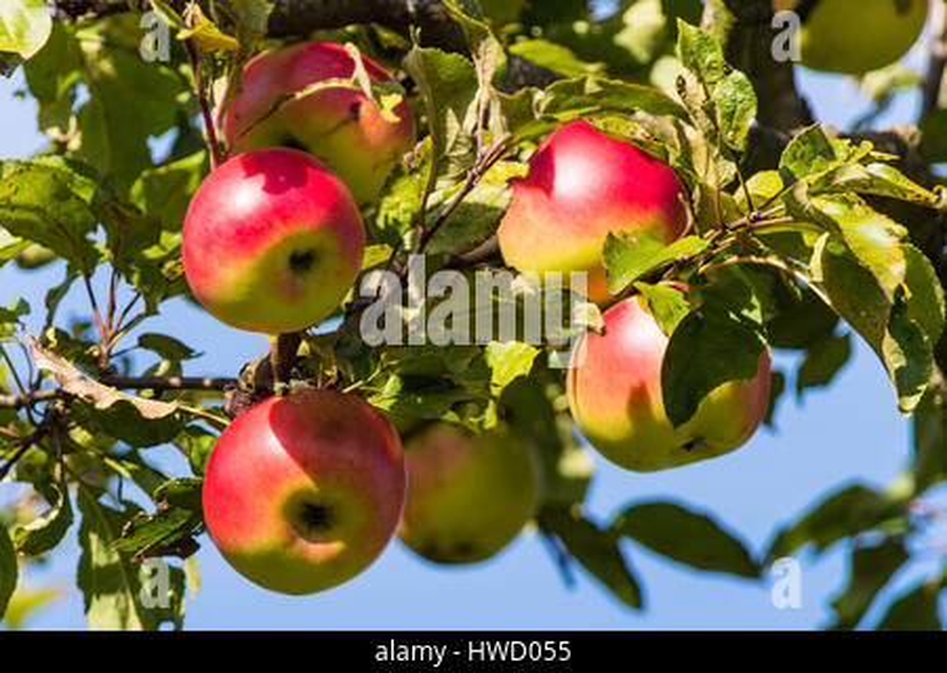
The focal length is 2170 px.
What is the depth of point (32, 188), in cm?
81.3
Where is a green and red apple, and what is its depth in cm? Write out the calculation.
Position in the image: (638, 400)
Edges: (571, 362), (748, 438)
Size in the image = sqrt((748 - 571)**2 + (438 - 362)**2) = 193 px
Physical size ~ 6.9 cm
Distance = focal length * physical size / size in the image = 2170 * 6.9 / 193 = 77.6 cm
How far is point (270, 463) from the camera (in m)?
0.708
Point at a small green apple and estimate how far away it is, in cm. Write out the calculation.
Position in the image: (466, 493)
Edges: (419, 554), (512, 432)
Size in the image = sqrt((512 - 419)**2 + (554 - 432)**2) = 153 px
Physical size ~ 7.4 cm
Distance = focal length * physical size / size in the image = 2170 * 7.4 / 153 = 105.0 cm
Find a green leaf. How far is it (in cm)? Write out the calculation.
Position in the image: (876, 318)
Edges: (819, 240), (924, 388)
Size in the image = sqrt((924 - 819)**2 + (388 - 240)**2) = 181 px
Physical size ~ 5.7 cm
Distance = focal length * physical size / size in the image = 2170 * 5.7 / 181 = 68.3 cm
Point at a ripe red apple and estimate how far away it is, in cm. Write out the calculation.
Position in the image: (304, 491)
Edges: (230, 562), (384, 417)
Size in the image = sqrt((384 - 230)**2 + (562 - 417)**2) = 212 px
Physical size ~ 7.0 cm
Distance = focal length * physical size / size in the image = 2170 * 7.0 / 212 = 71.7 cm
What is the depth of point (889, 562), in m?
1.162
